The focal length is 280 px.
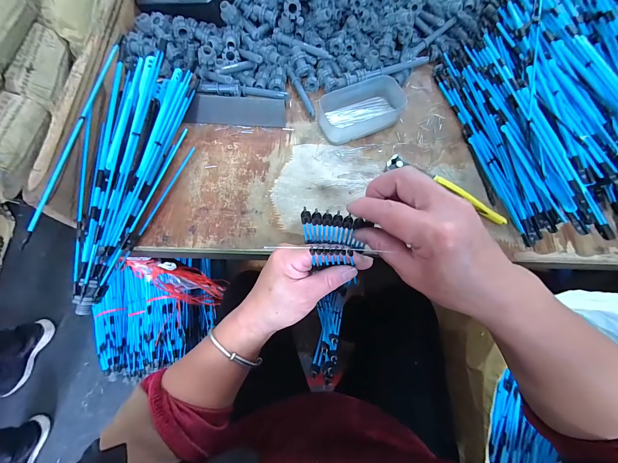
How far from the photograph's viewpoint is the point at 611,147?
0.322 meters

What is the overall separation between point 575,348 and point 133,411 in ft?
1.133

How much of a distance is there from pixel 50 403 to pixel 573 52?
164.9cm

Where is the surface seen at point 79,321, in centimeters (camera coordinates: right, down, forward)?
(-87.5, 34.3, 108.0)

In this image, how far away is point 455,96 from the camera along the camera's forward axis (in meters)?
0.432

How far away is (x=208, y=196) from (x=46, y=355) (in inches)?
46.64

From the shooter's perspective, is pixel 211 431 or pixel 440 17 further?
pixel 440 17

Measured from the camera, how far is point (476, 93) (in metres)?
0.406

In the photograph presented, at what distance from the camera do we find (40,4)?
1.285 meters

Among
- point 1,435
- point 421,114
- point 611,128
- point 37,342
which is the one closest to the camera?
point 611,128

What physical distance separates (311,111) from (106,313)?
769 mm

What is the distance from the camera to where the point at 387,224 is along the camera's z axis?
0.618 ft

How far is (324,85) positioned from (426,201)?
31.9cm

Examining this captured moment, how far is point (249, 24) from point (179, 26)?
0.103m

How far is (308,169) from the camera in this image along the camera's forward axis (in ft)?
1.285

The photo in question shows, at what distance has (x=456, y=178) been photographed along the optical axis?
0.392 metres

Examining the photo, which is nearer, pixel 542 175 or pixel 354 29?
pixel 542 175

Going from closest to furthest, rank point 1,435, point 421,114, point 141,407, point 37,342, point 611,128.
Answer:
point 141,407 → point 611,128 → point 421,114 → point 1,435 → point 37,342

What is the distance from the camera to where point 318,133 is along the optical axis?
0.410 metres

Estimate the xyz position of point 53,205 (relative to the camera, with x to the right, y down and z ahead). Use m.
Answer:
(-0.265, -0.027, 0.293)

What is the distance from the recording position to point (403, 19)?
1.315ft

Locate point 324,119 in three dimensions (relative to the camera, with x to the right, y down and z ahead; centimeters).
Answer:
(2.1, -15.5, 39.1)
